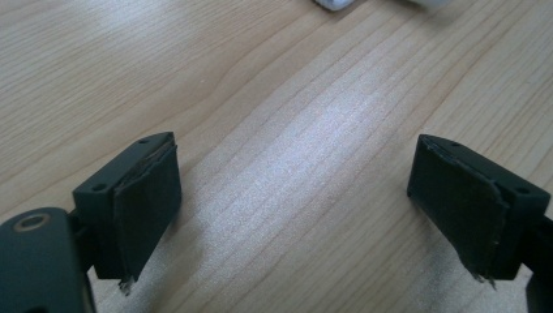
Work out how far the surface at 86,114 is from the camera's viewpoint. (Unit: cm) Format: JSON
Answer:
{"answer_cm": 11.4}
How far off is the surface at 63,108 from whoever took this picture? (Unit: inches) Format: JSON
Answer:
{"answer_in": 4.5}
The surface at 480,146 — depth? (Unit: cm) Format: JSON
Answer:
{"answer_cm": 11.3}
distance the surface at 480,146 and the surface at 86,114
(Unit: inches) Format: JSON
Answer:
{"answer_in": 6.3}
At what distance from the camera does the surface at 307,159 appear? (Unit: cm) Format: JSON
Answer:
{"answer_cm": 10.8}
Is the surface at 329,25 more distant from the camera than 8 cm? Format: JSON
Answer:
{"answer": true}
